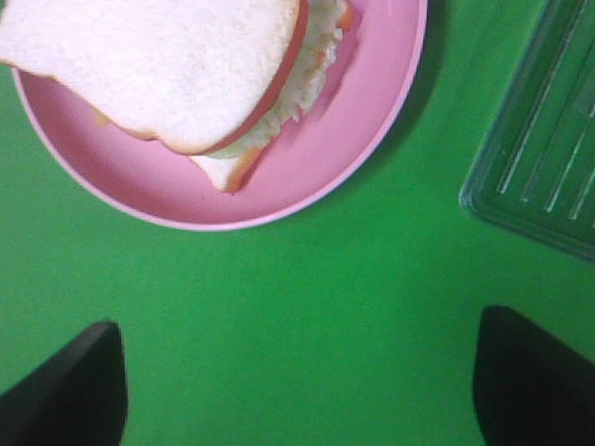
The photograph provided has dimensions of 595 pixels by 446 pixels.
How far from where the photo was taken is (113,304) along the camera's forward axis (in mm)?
339

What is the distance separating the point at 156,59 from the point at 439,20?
133 millimetres

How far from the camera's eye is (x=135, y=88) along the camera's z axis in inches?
10.54

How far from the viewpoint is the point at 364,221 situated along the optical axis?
306 millimetres

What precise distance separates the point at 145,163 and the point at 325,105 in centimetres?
9.8

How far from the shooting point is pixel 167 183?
0.313 m

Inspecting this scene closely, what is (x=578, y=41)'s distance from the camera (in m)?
0.278

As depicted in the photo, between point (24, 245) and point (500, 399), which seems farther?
point (24, 245)

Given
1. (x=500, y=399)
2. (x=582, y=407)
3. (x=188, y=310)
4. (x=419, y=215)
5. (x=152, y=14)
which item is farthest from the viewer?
(x=188, y=310)

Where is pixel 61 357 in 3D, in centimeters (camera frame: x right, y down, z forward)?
(-3.8, 2.2, 10.1)

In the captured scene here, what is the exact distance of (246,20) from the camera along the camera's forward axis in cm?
25.5

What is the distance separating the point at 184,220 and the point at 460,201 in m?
0.132

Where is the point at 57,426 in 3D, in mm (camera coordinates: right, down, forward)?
(-34, 29, 90)

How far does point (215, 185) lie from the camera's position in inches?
11.71

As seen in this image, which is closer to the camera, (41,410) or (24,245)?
(41,410)

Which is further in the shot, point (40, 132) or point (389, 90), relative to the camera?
point (40, 132)

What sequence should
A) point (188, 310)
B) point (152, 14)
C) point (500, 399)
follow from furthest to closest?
point (188, 310)
point (152, 14)
point (500, 399)

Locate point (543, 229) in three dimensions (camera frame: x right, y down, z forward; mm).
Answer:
(113, 3, 288)

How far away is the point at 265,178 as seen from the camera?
1.011ft

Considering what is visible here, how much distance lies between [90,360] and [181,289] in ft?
0.755

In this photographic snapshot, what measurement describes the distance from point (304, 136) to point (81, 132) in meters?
0.117

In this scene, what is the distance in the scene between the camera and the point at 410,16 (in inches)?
10.60
